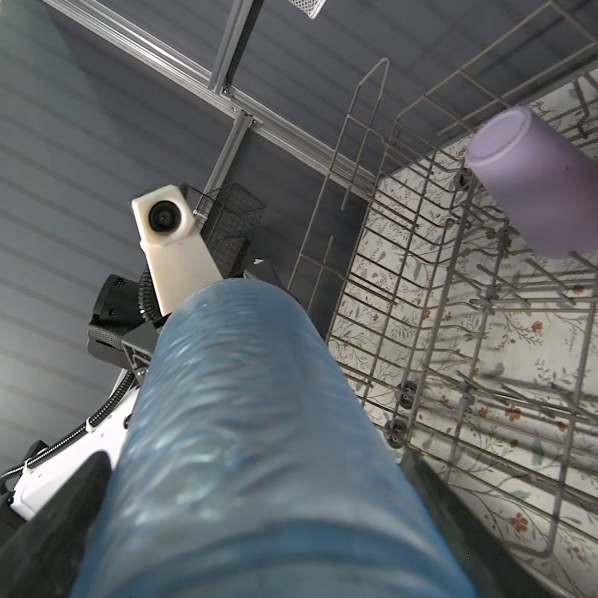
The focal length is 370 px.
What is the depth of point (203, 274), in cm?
24.1
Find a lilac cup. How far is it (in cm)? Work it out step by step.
Pixel: (565, 206)
Opposite edges: (493, 117), (597, 248)
Size in the image = sqrt((597 - 493)^2 + (248 - 117)^2) = 167 px
Real size ≈ 14.5 cm
Distance from the camera = focal length * real size / size in the image = 370 * 14.5 / 167 = 32.1 cm
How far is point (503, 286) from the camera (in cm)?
46.6
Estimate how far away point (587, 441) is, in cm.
32.5
